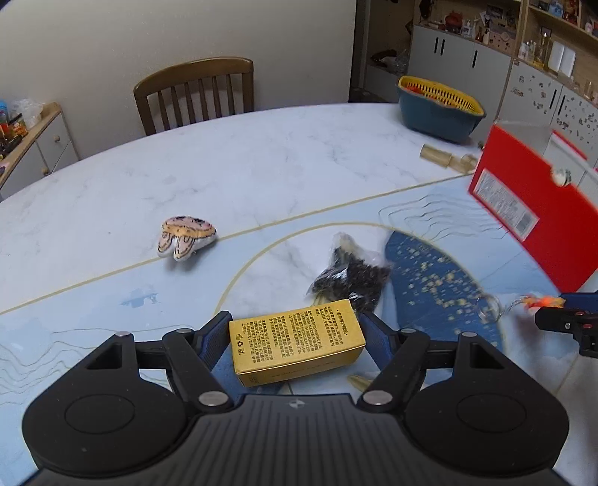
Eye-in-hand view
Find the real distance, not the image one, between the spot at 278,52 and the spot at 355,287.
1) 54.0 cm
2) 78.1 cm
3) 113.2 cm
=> 3
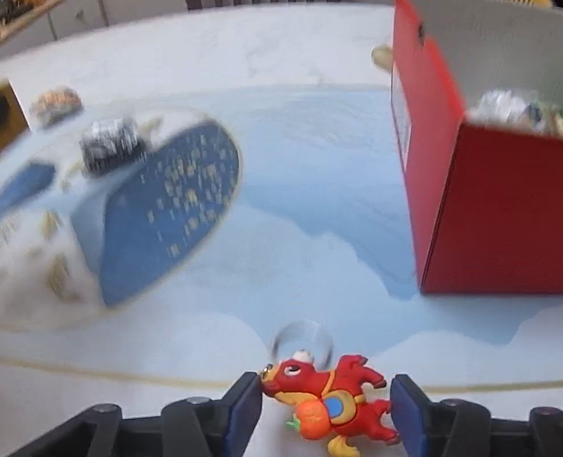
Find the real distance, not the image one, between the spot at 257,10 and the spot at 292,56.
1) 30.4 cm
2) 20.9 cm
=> 2
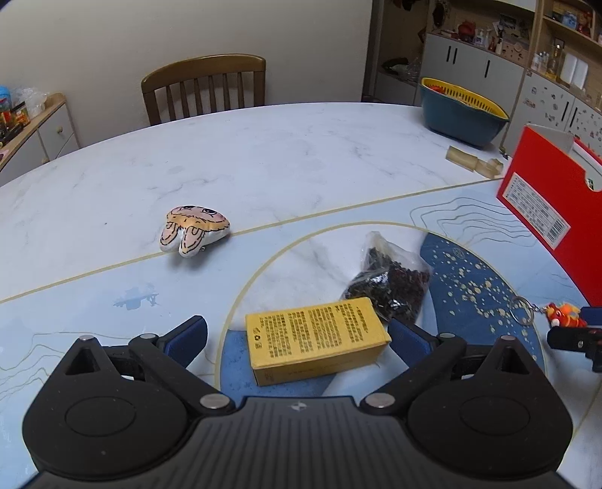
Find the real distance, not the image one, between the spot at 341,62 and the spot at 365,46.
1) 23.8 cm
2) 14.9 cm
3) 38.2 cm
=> 2
